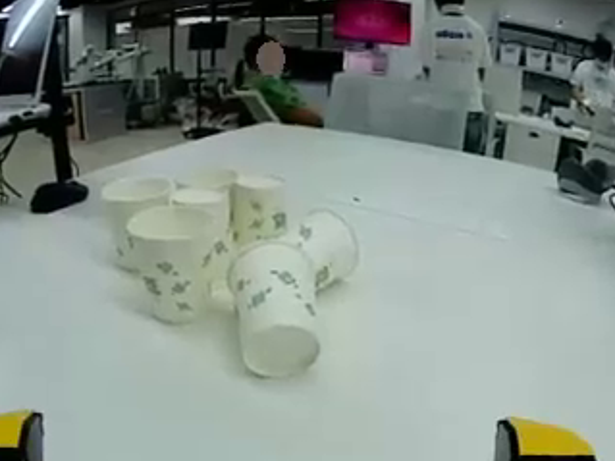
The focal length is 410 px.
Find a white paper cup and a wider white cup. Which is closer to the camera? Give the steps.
White paper cup: pixel (270, 274), depth ≈ 28.9 cm
Wider white cup: pixel (257, 201), depth ≈ 41.1 cm
Compare the depths: 28.9 < 41.1
Closer: white paper cup
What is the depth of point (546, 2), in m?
3.50
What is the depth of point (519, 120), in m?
2.31
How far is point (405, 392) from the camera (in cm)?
26.0
